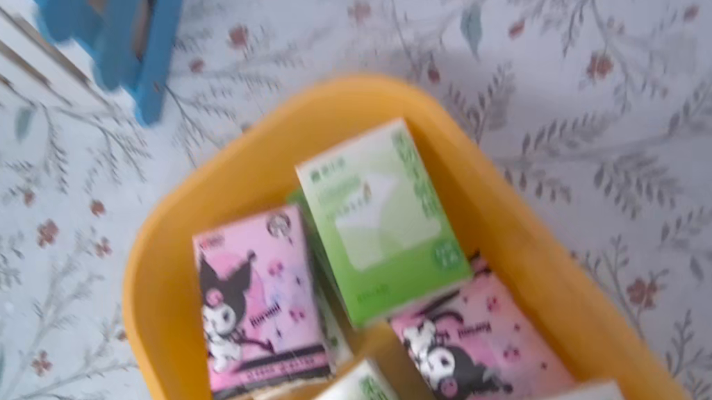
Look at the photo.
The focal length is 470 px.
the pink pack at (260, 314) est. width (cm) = 5.0
